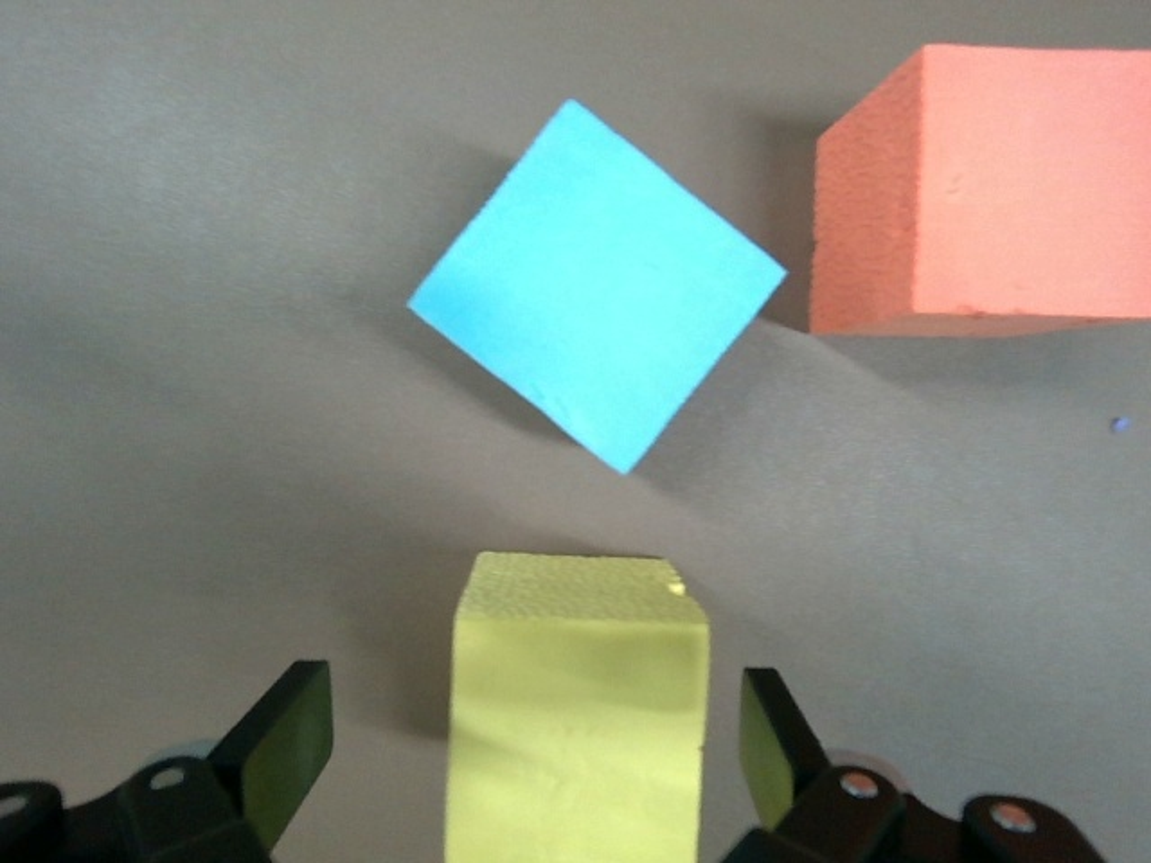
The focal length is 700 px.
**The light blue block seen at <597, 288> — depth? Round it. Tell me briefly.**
Estimated at 6 inches.

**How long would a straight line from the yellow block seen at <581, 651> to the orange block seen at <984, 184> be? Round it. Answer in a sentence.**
My estimate is 5 inches.

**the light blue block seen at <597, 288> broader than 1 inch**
yes

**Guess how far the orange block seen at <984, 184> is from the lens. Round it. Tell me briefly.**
6 inches or so.

